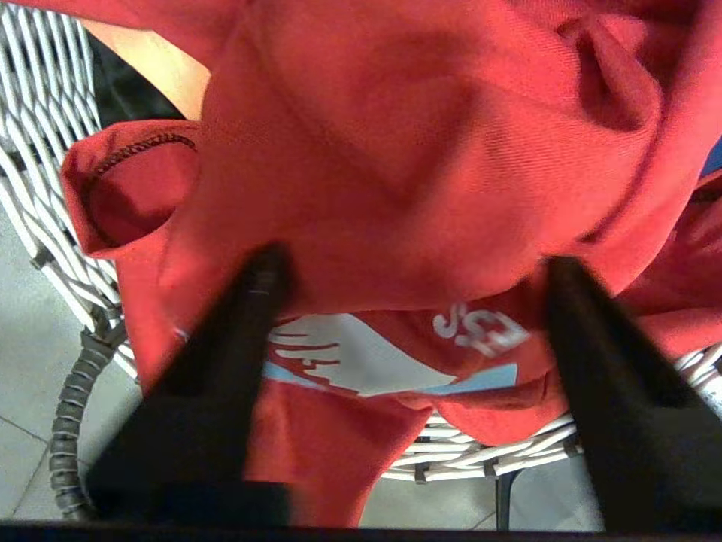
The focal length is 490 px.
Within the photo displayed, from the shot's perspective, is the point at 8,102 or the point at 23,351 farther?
the point at 23,351

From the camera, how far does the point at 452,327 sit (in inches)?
5.09

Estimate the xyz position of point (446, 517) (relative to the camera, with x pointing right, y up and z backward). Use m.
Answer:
(0.124, -0.357, -0.708)

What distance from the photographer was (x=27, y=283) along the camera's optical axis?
58.3cm

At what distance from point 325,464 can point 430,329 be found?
116 mm

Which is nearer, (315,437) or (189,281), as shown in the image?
(189,281)

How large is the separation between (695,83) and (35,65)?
24.6cm

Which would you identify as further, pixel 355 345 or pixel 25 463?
pixel 25 463

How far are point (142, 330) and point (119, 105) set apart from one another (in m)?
0.11

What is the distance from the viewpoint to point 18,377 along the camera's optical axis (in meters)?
0.65

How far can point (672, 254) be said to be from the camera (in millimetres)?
186

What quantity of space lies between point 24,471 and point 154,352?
2.315ft

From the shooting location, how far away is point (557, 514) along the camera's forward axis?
374 millimetres

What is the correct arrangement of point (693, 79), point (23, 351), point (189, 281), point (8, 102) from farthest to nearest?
point (23, 351)
point (8, 102)
point (189, 281)
point (693, 79)

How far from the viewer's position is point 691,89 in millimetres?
106

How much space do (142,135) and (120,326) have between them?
0.10 m

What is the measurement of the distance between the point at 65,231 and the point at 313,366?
17.0 centimetres

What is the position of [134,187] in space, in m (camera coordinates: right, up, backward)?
(-0.093, 0.035, -0.205)

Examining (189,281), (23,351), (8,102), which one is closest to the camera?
(189,281)

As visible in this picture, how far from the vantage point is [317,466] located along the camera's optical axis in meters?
0.22

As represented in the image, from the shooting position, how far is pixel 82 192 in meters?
0.19

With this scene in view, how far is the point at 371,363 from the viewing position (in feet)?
0.47

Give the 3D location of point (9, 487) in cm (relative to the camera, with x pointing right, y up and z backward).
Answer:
(-52.9, -32.6, -74.1)
